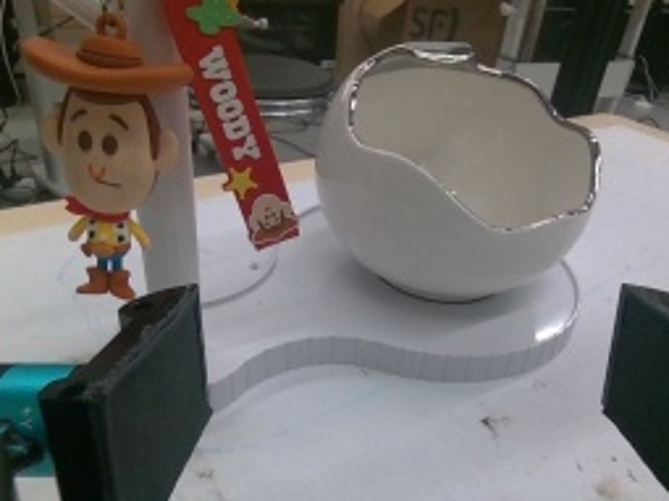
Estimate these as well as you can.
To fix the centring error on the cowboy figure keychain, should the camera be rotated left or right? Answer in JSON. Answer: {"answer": "left"}
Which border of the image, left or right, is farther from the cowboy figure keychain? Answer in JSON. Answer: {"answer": "right"}
